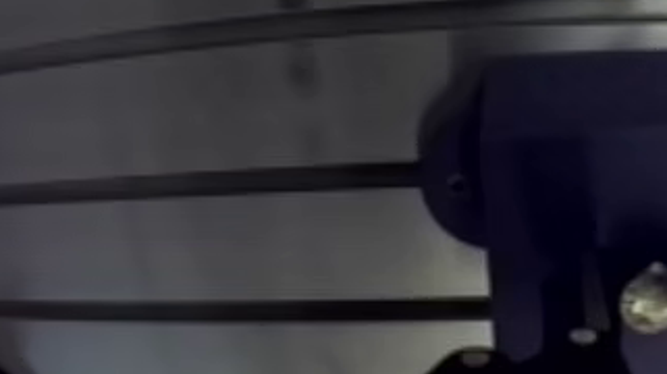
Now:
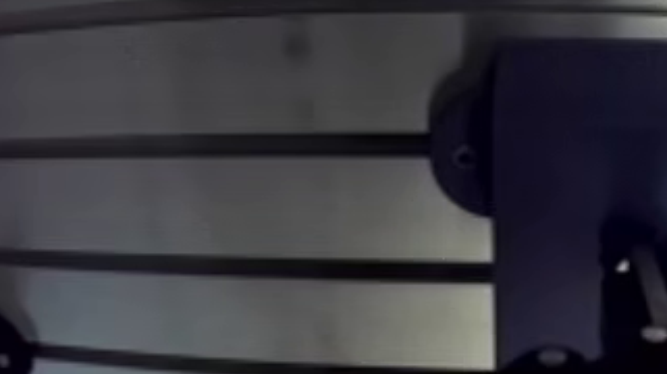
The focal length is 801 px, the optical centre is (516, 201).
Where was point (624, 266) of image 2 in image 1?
moved
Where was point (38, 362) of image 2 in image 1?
out of view
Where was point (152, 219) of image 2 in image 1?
[153, 264]
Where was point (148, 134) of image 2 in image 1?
[145, 174]
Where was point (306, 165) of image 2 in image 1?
[312, 200]
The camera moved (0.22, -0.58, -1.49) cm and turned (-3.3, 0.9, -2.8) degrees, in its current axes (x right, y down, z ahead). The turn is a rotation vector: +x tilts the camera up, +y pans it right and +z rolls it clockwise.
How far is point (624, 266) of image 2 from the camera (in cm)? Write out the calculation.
Same point in image 1: it moved, so can't triangulate
Depth by eye ≈ 17.7 cm
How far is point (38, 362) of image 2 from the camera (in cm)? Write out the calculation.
Same point in image 1: out of view, so can't triangulate
Depth by eye ≈ 31.5 cm
